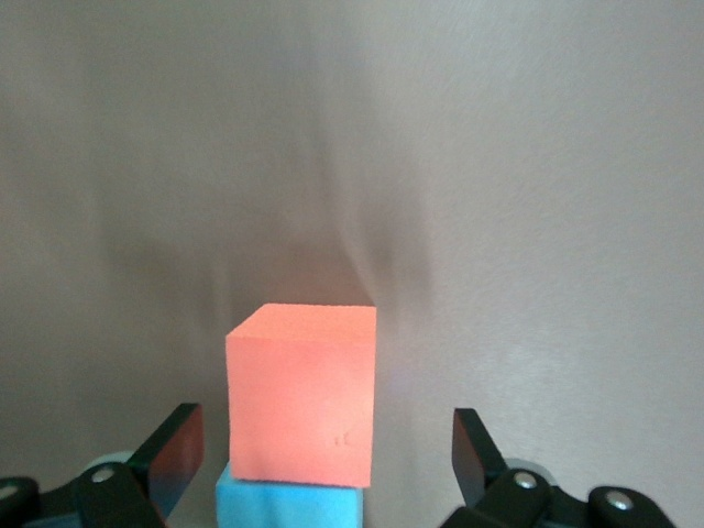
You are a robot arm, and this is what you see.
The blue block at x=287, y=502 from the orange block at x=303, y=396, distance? About 4.7 centimetres
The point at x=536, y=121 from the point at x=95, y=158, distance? About 22.8 centimetres
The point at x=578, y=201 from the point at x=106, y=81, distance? About 24.8 centimetres
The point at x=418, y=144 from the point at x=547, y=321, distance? About 11.0 centimetres
